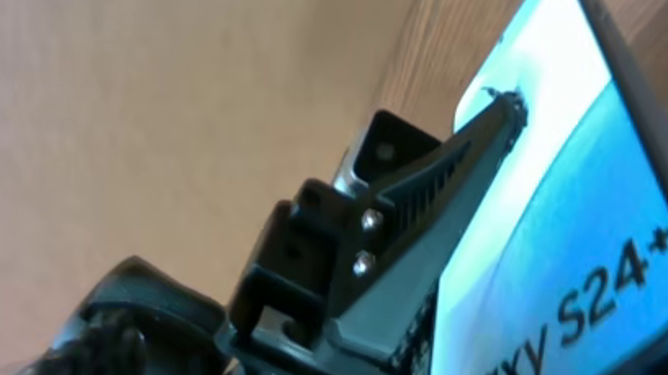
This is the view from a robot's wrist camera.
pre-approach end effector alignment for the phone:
3.7 centimeters to the right, 1.8 centimeters up
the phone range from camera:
8.4 centimeters
